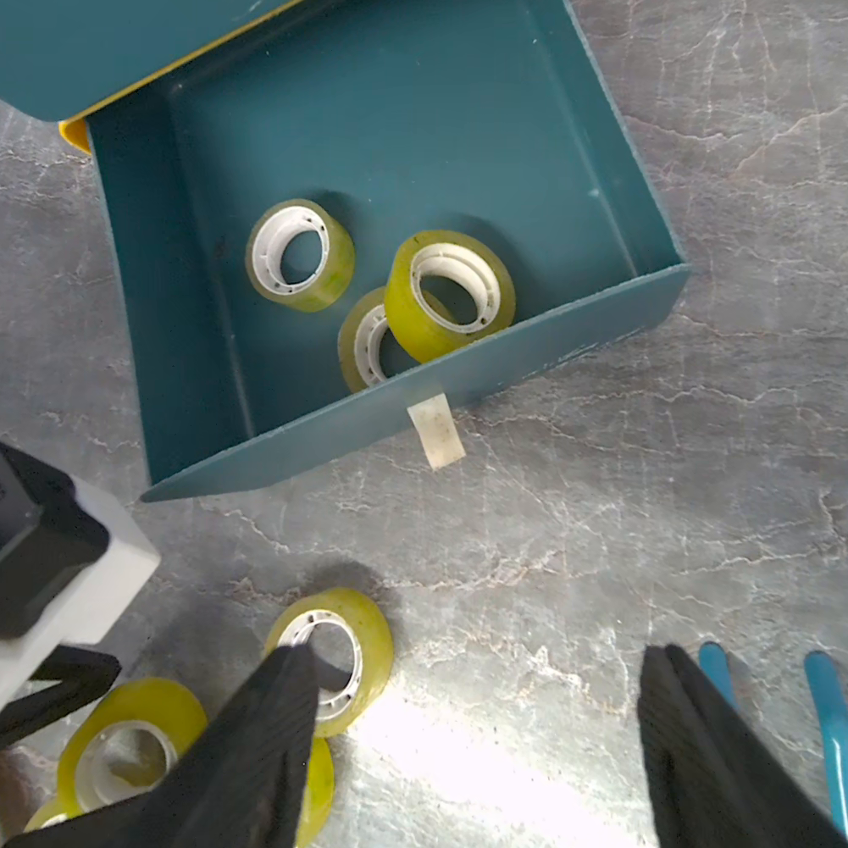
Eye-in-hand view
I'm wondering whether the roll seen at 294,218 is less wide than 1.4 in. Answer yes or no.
No.
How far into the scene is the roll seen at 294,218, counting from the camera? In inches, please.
9.7 in.
